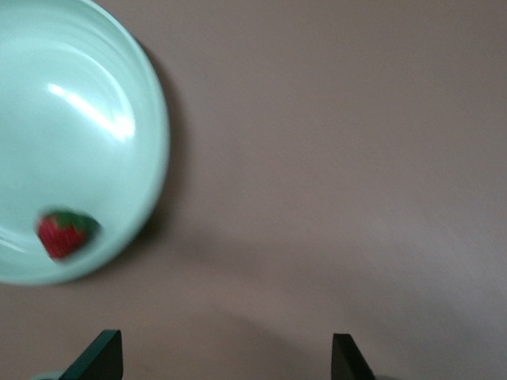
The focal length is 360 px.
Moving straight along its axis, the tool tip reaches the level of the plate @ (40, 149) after 100 mm.
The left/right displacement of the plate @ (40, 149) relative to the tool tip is 141 mm to the left.
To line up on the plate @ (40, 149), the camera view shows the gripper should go up.
